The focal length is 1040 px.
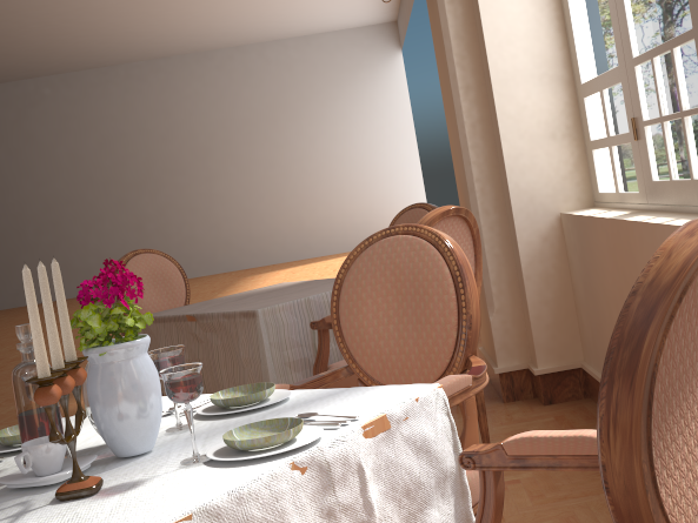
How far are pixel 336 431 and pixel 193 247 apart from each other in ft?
58.2

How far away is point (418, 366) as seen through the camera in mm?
2387

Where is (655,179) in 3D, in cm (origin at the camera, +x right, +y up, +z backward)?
(102, 27, -340)

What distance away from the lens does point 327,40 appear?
61.6ft

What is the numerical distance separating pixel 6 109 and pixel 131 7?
579cm

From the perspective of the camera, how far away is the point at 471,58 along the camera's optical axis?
451 centimetres

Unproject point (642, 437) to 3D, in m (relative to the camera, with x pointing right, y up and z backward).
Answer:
(0.29, -0.17, -1.01)

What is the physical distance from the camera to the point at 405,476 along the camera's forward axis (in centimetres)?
166

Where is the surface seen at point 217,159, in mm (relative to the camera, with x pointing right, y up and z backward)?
(-2370, 1853, -18951)

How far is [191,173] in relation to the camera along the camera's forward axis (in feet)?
62.2

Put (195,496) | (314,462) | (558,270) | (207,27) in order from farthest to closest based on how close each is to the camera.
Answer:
(207,27) → (558,270) → (314,462) → (195,496)

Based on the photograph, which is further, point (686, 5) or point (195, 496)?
point (686, 5)

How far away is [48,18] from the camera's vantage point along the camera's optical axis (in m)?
14.0

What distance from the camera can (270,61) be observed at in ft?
61.7

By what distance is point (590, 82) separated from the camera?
4045 mm

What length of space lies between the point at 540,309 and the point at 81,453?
2.94 meters

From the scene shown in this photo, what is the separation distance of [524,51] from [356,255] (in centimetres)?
215

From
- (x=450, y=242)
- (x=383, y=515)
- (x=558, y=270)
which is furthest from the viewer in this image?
(x=558, y=270)

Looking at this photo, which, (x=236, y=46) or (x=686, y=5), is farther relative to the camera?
(x=236, y=46)

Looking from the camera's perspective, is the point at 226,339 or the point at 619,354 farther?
the point at 226,339

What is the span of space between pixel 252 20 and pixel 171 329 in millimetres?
13110

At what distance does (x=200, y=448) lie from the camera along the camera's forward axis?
5.29 ft

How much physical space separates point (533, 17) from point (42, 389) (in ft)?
11.1
